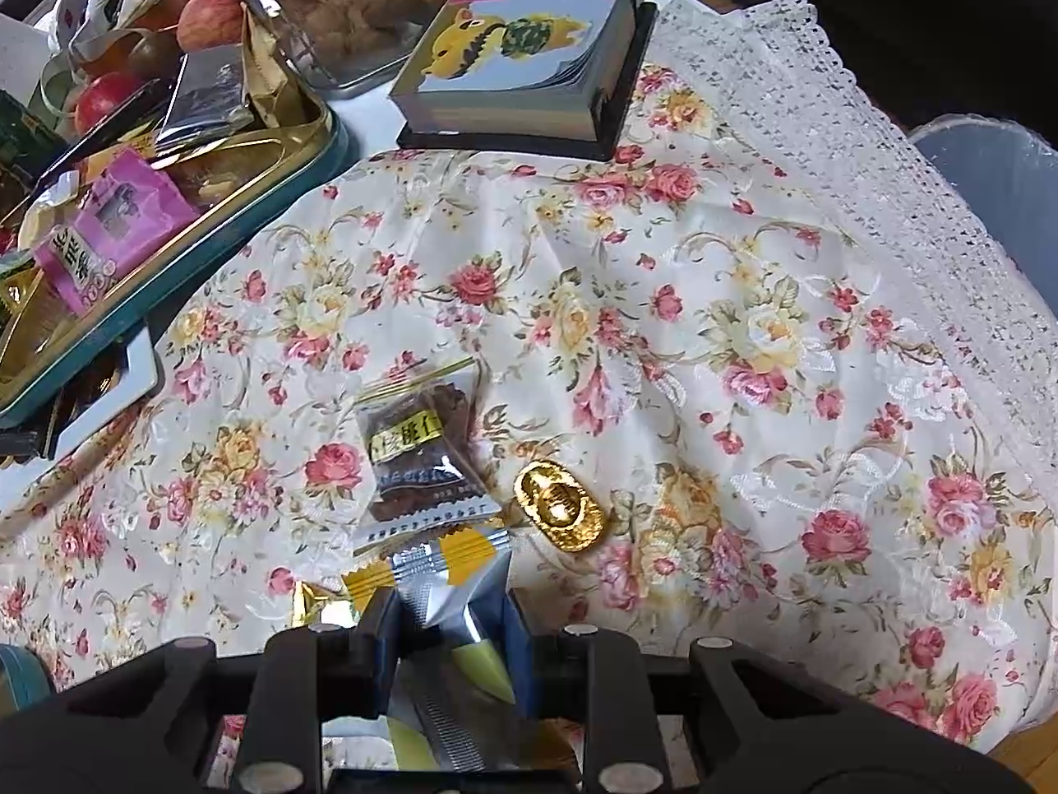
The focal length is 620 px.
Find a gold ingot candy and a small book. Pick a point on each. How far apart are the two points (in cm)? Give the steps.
Gold ingot candy: at (556, 502), depth ≈ 22.2 cm
Small book: at (524, 53), depth ≈ 26.7 cm
Gap in the image plane ≈ 22.4 cm
Depth gap = 26.7 - 22.2 = 4.5 cm
Total distance = √(gap in the image plane² + depth gap²) = √(22.4² + 4.5²) = 22.8 cm
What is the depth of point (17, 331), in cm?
30.8
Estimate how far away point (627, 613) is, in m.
0.213
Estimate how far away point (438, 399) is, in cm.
24.1
